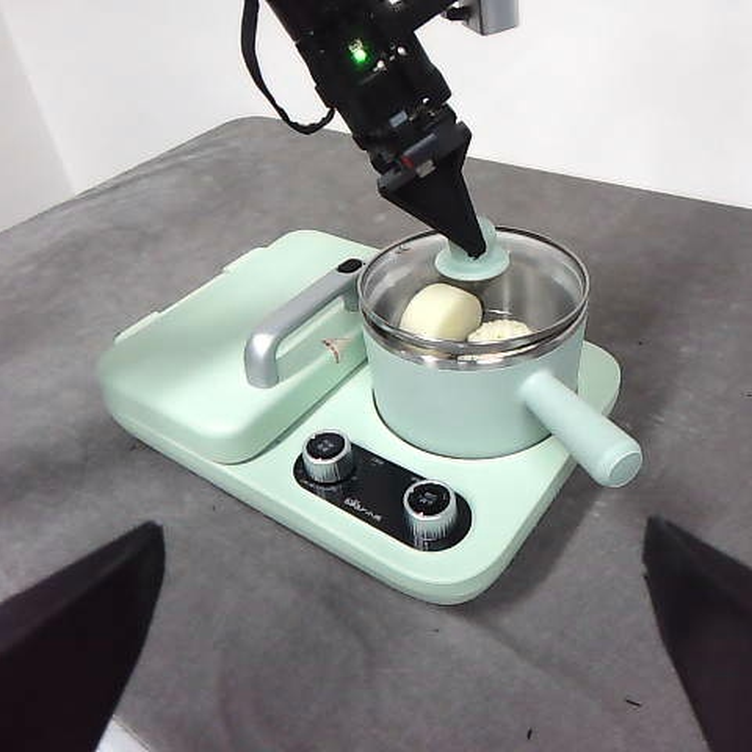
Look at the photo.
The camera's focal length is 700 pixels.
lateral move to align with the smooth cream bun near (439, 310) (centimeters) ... right 2.7
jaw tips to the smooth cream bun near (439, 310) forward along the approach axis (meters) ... 0.373
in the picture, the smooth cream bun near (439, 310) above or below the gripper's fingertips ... above
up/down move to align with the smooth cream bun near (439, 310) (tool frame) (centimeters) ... down 6.6
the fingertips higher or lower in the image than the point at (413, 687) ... higher
